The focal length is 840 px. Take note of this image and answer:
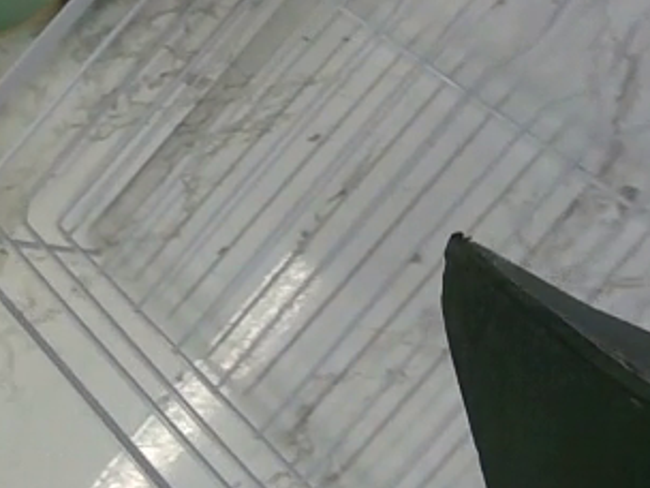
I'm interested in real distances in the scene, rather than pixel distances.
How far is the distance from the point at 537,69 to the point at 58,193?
0.276 metres

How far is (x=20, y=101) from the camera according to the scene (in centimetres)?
50.4

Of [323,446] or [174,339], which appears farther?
[174,339]

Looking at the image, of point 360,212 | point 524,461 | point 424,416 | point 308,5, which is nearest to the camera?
point 524,461

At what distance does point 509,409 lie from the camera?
12.5cm

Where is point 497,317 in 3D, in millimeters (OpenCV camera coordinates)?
(25, 10, 128)

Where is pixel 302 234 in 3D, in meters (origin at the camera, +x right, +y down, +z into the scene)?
(-0.012, -0.006, 0.443)

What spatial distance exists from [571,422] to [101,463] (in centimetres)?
38.1

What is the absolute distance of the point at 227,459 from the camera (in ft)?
1.404

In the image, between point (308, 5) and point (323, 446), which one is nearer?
point (323, 446)

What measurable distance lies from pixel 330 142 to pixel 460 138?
0.068 meters

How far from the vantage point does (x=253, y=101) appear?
46.6 cm

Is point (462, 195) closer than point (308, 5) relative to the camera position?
Yes

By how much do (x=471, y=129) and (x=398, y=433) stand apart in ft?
0.503

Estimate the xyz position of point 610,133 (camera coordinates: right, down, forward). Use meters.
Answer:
(0.136, -0.054, 0.417)

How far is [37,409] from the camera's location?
1.502ft

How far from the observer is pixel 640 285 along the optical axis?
40.0 cm

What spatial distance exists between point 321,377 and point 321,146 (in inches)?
4.72

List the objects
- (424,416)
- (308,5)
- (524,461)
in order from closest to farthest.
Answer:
(524,461) < (424,416) < (308,5)

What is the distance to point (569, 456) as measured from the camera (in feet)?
0.345

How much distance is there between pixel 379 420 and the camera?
415 mm

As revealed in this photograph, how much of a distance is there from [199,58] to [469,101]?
157 mm

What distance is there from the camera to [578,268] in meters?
0.408
